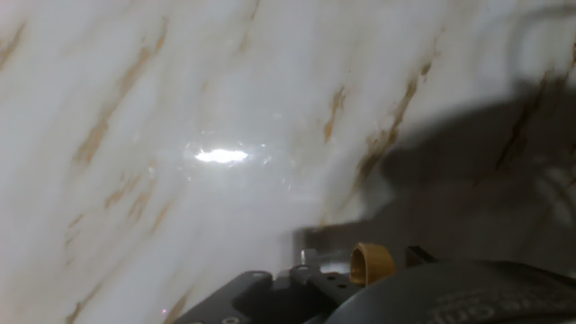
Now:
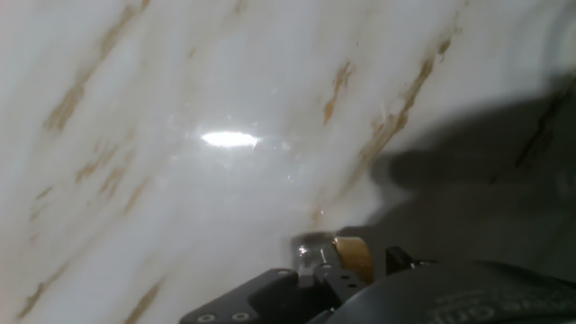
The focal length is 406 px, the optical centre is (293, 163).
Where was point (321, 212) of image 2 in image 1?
[327, 219]
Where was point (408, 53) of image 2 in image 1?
[394, 75]
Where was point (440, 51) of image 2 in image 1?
[422, 73]
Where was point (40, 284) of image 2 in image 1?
[78, 304]
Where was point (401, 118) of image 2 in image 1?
[393, 133]
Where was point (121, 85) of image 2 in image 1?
[141, 118]
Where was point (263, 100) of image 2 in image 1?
[269, 124]
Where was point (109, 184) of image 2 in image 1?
[135, 208]
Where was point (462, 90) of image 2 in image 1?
[444, 105]
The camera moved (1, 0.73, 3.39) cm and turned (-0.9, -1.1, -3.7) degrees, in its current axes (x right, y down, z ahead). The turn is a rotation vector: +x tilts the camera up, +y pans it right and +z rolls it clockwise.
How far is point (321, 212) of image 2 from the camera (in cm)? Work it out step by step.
Match in image 1: (327, 219)
Lens distortion: small
With the camera's turn undone = (327, 219) rotated by (0.9, 1.1, 3.7) degrees = (331, 215)
Parallax in x = 331 - 321 = 10 px
Pixels from centre = 331 - 293 = 38 px
Depth = (focal length * move right - pixels from centre * move ahead) / parallax = (406 * 1 - 38 * 3.39) / 10 = (406 - 128.82) / 10 = 277.18 / 10 = 27.7 cm
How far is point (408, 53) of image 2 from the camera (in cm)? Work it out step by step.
Match in image 1: (394, 75)
Lens distortion: small
With the camera's turn undone = (394, 75) rotated by (0.9, 1.1, 3.7) degrees = (408, 75)
Parallax in y = 75 - 53 = 22 px
Pixels from centre = 75 - 163 = -88 px
Depth = (focal length * move down - pixels from centre * move ahead) / parallax = (406 * 0.73 - (-88) * 3.39) / 22 = (296.38 - (-298.32)) / 22 = 594.7 / 22 = 27.0 cm
